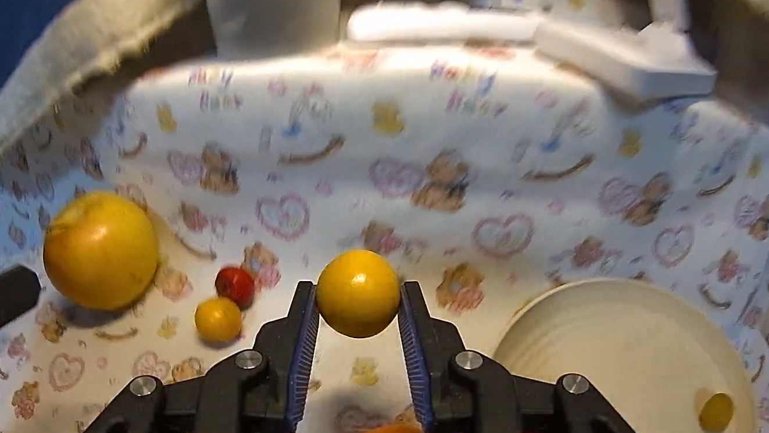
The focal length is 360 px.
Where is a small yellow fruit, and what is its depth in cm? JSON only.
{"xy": [356, 288], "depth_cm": 10.8}
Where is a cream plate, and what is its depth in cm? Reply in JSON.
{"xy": [621, 341], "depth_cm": 16.2}
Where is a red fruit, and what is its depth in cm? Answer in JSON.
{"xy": [233, 283], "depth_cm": 20.8}
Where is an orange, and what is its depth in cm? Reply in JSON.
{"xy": [217, 317], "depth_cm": 18.5}
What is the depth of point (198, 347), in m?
0.190
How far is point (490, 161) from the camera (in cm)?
16.9
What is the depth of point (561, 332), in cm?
17.6
